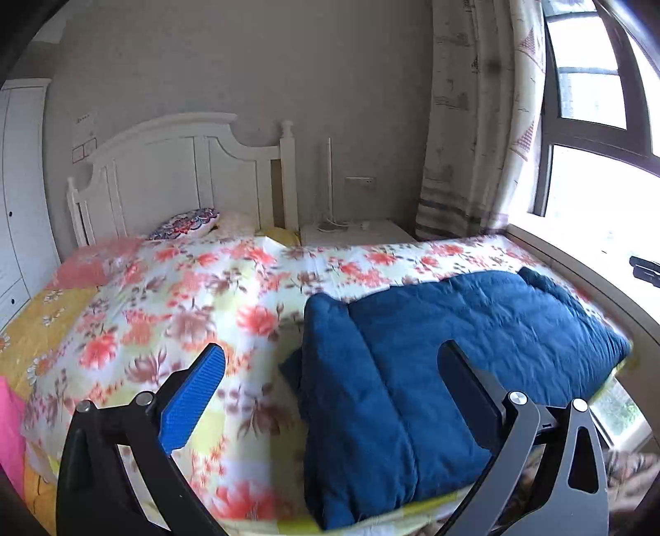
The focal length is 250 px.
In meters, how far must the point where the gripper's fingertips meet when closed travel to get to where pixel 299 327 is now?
0.274

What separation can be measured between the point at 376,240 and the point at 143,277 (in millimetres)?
949

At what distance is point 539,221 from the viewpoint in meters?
0.837

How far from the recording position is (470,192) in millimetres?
896

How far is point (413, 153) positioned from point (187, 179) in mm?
1240

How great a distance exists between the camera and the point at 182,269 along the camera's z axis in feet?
1.460

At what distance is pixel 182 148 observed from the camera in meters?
1.039

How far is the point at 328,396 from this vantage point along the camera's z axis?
0.689ft

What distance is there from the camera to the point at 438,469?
0.140 metres

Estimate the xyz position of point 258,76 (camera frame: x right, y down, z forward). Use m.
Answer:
(-0.375, -1.003, 0.975)

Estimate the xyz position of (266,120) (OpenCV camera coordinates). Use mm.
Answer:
(-329, -770, 1093)

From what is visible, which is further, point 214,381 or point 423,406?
point 423,406

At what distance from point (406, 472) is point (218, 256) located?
516 mm

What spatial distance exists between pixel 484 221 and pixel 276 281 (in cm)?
71.9

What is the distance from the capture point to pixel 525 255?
2.096 feet

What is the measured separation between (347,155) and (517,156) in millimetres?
860

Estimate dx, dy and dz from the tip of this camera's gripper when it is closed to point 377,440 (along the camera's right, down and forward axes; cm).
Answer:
(3.5, 9.4, 3.1)

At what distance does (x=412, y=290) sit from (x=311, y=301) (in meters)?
0.154

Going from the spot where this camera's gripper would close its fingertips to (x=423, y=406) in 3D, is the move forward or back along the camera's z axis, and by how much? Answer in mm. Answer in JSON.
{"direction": "forward", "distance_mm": 58}

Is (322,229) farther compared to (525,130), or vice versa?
(322,229)

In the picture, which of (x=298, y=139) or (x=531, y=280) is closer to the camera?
(x=531, y=280)

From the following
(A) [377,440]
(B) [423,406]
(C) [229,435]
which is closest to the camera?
(A) [377,440]

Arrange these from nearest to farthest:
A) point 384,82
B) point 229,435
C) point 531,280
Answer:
point 229,435 < point 531,280 < point 384,82

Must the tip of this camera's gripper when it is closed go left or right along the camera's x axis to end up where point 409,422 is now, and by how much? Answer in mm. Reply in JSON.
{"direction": "right", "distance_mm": 64}

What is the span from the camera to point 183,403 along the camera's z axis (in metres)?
0.070

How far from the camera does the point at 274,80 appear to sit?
3.283 feet

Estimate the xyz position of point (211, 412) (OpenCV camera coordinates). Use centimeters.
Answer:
(-13.5, 15.8, 23.4)
